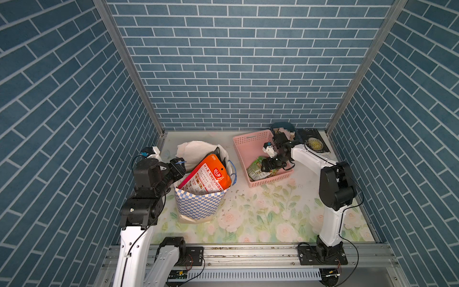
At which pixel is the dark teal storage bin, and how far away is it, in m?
(287, 125), 1.203 m
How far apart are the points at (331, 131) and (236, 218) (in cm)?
90.7
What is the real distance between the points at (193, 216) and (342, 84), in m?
1.054
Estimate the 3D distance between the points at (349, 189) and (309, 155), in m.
0.159
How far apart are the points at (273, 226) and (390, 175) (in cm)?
56.4
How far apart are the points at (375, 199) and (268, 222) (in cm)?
52.9
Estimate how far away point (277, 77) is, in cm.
97.2
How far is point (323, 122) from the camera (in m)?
1.225
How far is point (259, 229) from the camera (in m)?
0.830
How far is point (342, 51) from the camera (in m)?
0.873
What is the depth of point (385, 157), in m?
0.796
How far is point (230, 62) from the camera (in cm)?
90.7
